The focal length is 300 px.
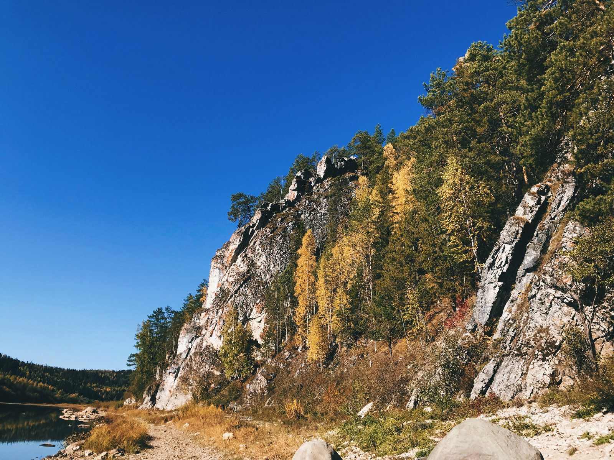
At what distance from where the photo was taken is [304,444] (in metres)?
10.5

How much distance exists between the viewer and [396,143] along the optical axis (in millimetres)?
72000

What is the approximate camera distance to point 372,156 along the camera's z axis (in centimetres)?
7819

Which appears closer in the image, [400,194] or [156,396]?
[400,194]

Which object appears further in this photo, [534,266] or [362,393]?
[362,393]

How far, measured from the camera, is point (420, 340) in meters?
28.0

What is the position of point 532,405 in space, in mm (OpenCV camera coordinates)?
(10783, 8411, 14586)

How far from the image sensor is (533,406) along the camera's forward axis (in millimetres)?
14461

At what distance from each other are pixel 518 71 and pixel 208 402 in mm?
57955

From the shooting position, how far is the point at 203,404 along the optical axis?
48562 mm

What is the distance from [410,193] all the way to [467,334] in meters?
19.6

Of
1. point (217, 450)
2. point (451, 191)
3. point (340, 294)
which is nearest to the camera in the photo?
point (217, 450)

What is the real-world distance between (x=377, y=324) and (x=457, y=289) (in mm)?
9104

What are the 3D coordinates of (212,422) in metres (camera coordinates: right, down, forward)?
(-9.95, 20.25, 32.03)

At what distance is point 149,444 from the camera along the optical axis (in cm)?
2470

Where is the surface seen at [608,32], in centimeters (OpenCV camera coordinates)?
(1742, -1145, 1759)

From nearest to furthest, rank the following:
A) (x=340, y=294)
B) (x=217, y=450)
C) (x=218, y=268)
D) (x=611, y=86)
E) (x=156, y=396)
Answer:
(x=611, y=86) → (x=217, y=450) → (x=340, y=294) → (x=156, y=396) → (x=218, y=268)

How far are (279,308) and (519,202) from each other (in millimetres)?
41688

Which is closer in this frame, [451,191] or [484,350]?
[484,350]

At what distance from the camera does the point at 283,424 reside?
90.0ft

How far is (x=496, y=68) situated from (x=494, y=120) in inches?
203

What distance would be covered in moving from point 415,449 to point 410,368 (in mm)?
12111

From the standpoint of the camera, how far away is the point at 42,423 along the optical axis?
43.4m
